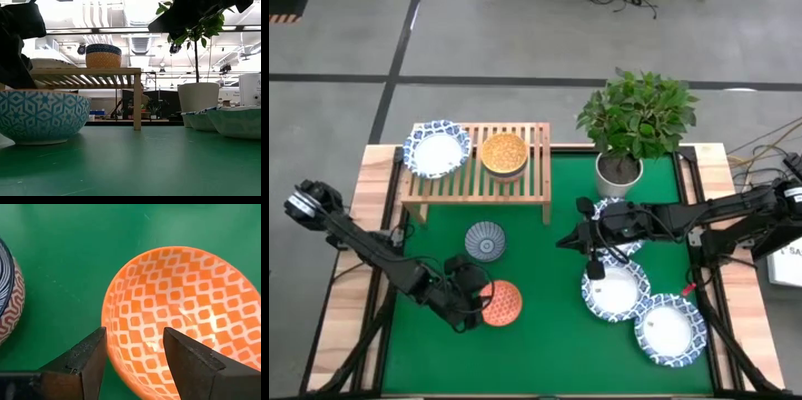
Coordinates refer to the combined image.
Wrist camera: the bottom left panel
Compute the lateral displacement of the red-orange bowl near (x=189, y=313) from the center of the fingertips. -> right: 57 millimetres
